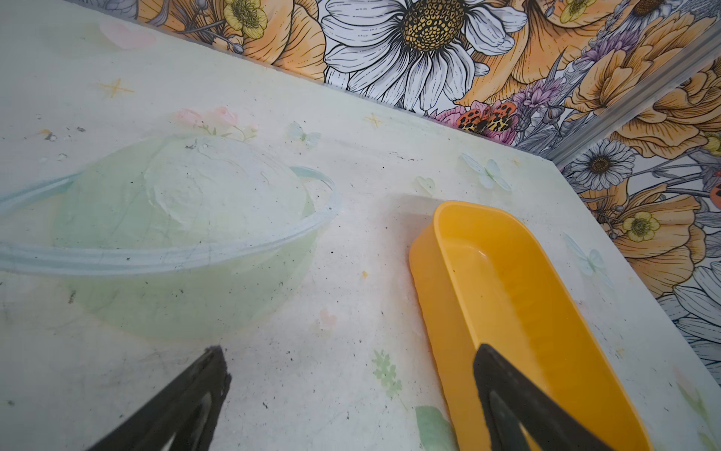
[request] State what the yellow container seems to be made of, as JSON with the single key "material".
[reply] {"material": "plastic"}
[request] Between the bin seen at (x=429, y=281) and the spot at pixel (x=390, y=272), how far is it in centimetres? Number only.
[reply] 5
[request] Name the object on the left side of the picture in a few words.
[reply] A clear container with a pale blue rim
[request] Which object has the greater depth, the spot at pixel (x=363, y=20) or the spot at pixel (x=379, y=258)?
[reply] spot at pixel (x=363, y=20)
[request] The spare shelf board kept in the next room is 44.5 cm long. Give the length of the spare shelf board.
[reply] The spare shelf board is 44.5 cm long.
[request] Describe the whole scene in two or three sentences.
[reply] A pale, scuffed tabletop with faded floral and butterfly prints holds a yellow open container on the right and a clear, blue-rimmed container on the left. Behind it is a surface covered in a bold pattern of orange, white and purple flowers. Two dark gripper fingers reach in from the bottom edge.
